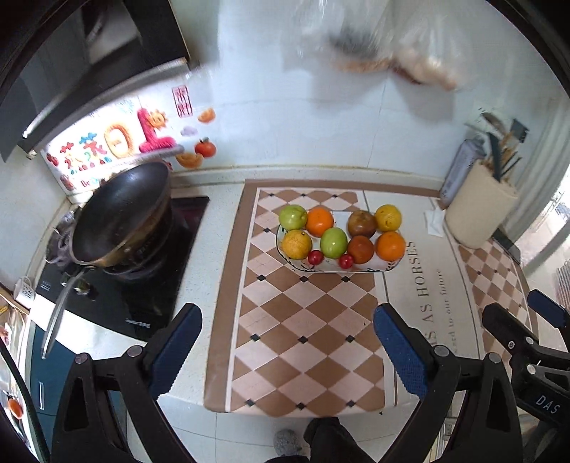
Query: Depth-wise, the spot at (419, 255) or the spot at (267, 380): which comes first?
Result: Between the spot at (419, 255) and the spot at (267, 380), the one closer to the camera is the spot at (267, 380).
Query: Which is closer to where the photo was taken from, the spot at (126, 118) or the checkered mat at (306, 338)?
Result: Checking the spot at (126, 118) against the checkered mat at (306, 338), the one with less depth is the checkered mat at (306, 338).
Query: Is the brown-red fruit at (361, 249) more distant from the camera than 30 in?
Result: No.
